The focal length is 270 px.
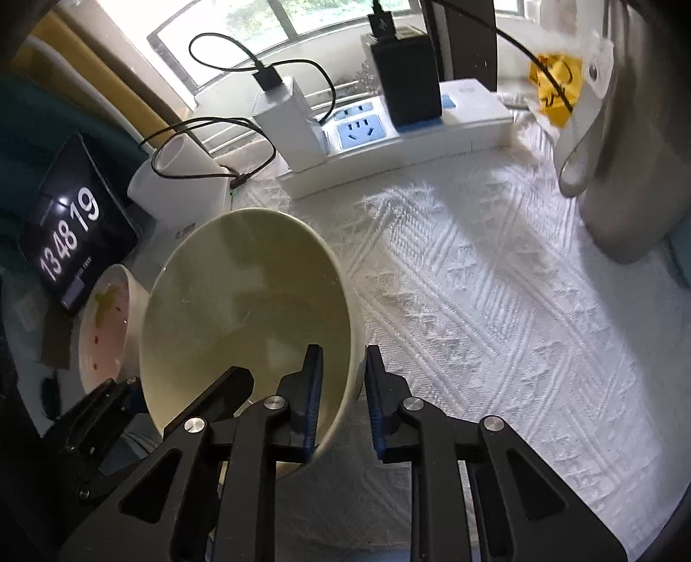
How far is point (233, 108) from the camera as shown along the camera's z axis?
4.583 ft

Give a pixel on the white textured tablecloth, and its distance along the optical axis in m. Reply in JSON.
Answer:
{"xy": [497, 303], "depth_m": 0.126}

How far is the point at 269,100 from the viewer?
5.07 inches

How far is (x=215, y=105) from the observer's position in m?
1.352

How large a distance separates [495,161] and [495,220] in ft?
0.174

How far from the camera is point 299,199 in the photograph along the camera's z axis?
0.194 meters

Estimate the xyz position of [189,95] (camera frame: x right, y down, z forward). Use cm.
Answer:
(-105.3, -128.8, 127.0)

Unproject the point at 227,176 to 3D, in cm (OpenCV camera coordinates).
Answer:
(-10.4, -9.7, 21.2)

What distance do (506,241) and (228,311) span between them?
0.556 ft

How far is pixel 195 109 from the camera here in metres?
1.351

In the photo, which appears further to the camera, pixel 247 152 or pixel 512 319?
pixel 247 152

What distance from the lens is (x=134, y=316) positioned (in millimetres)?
141

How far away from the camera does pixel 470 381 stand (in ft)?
0.384

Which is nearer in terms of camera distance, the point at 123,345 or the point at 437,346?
the point at 437,346

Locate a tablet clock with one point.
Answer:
(69, 225)

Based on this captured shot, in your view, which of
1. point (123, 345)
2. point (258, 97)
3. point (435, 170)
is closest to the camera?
point (258, 97)

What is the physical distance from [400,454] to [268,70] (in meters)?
0.202

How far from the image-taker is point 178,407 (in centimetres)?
10.6

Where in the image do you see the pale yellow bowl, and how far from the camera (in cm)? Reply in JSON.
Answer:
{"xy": [242, 303], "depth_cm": 14.6}

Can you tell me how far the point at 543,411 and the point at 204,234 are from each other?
19.7cm
